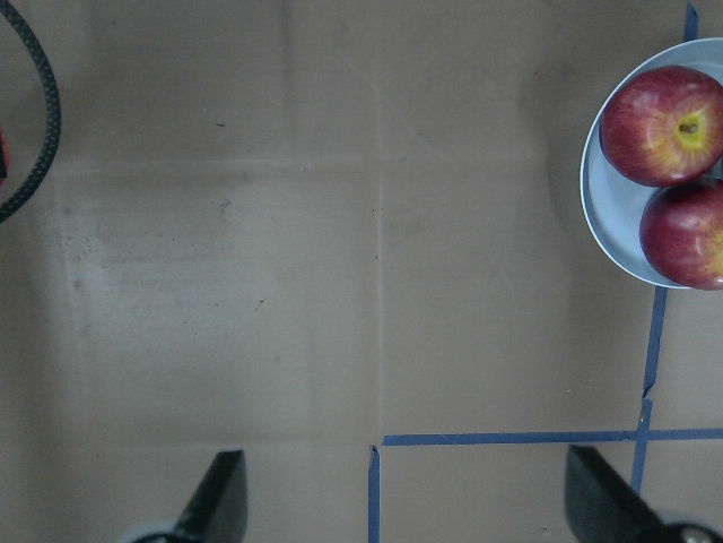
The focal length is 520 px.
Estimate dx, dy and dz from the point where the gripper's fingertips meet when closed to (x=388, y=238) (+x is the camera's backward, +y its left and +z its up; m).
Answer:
(-0.258, -0.005, 0.084)

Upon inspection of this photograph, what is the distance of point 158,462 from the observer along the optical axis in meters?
0.459

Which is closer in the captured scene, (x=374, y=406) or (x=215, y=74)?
(x=215, y=74)

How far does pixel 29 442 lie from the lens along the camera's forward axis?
1.488 feet

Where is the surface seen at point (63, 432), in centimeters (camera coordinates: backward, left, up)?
(-45.2, 26.4, -14.3)

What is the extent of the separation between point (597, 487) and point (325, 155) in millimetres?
322

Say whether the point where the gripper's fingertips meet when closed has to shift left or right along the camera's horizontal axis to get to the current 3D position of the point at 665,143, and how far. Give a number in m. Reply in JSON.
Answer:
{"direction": "right", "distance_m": 0.180}

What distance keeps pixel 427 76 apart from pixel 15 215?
338 mm

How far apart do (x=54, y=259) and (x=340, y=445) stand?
0.281m

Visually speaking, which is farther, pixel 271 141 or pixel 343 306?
pixel 343 306

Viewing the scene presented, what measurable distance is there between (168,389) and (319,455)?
14.1cm

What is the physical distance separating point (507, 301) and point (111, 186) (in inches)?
12.92

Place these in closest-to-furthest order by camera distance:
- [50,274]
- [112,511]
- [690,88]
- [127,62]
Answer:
[690,88], [127,62], [50,274], [112,511]

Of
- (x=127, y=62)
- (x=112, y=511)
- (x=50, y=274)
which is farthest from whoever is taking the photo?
(x=112, y=511)

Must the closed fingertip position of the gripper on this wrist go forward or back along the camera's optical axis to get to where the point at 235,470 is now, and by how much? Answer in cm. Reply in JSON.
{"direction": "back", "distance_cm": 2.5}

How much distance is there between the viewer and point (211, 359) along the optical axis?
0.438 meters

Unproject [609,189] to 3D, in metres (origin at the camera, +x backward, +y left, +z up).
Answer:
(-0.404, -0.187, 0.061)

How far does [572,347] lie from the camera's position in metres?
0.440

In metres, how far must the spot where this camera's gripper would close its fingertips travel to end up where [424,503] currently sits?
0.351

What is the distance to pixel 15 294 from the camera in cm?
42.2

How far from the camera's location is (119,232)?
1.353ft

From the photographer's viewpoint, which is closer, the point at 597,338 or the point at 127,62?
the point at 127,62

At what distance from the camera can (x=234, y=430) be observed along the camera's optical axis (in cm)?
45.3

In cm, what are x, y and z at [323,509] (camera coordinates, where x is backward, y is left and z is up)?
(-47.3, 4.1, -21.9)

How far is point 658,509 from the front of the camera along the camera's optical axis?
0.477 m

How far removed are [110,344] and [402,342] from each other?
0.243 m

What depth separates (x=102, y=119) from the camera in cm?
39.3
